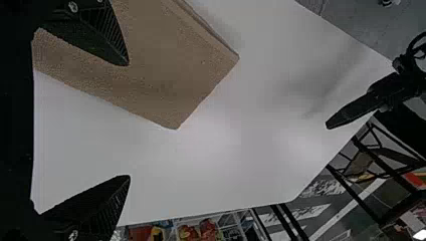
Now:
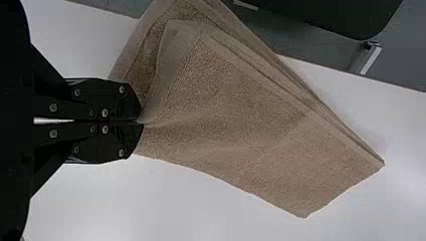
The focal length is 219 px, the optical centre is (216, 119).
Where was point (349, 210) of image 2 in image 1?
[196, 124]
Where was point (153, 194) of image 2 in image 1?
out of view
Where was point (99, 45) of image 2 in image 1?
out of view
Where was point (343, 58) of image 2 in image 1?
hidden
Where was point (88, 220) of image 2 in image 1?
out of view
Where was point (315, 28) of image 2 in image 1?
out of view
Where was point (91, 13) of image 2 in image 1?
out of view
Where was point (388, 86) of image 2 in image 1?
out of view
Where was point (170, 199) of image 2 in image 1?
out of view
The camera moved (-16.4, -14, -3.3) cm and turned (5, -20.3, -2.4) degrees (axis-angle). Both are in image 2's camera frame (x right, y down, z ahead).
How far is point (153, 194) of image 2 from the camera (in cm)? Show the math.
Same point in image 1: out of view, so can't triangulate
Estimated depth ≈ 37.4 cm
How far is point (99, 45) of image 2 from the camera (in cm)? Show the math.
Same point in image 1: out of view, so can't triangulate
Estimated depth ≈ 23.7 cm
